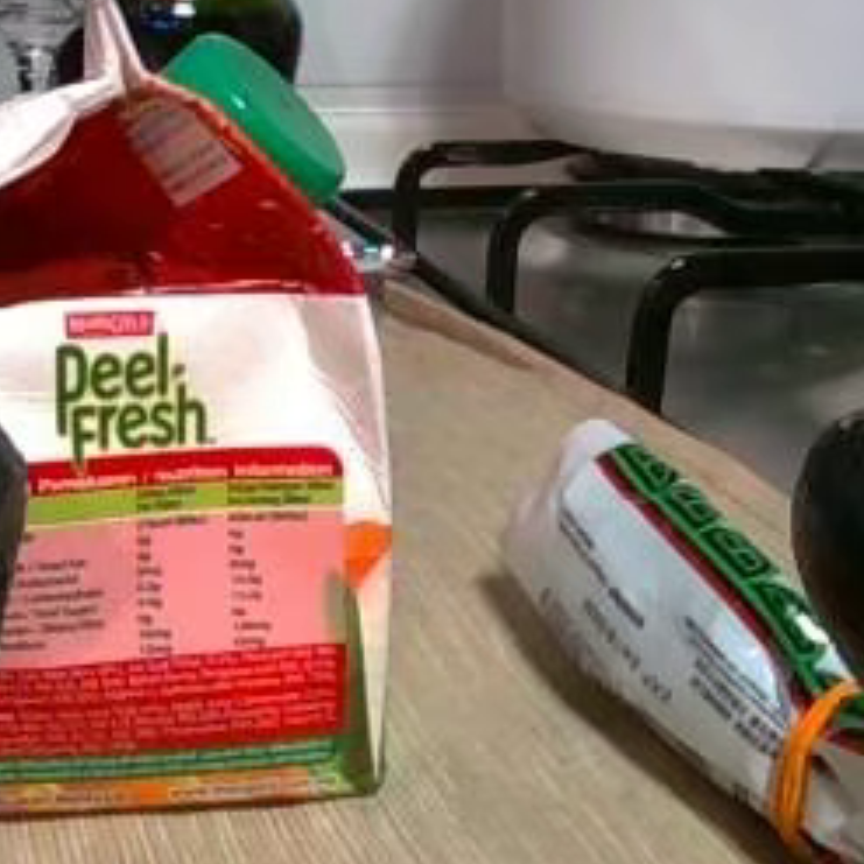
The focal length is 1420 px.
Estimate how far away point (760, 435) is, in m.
0.325
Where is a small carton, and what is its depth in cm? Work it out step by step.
Pixel: (103, 267)
Endpoints: (87, 69), (169, 802)
Apparent size = √((169 - 87)² + (802 - 69)²) = 738 px
True size ≈ 9.2 cm
Distance from the camera = focal length × true size / apparent size = 1420 × 9.2 / 738 = 17.7 cm
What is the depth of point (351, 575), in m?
0.177
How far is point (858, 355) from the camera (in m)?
0.380
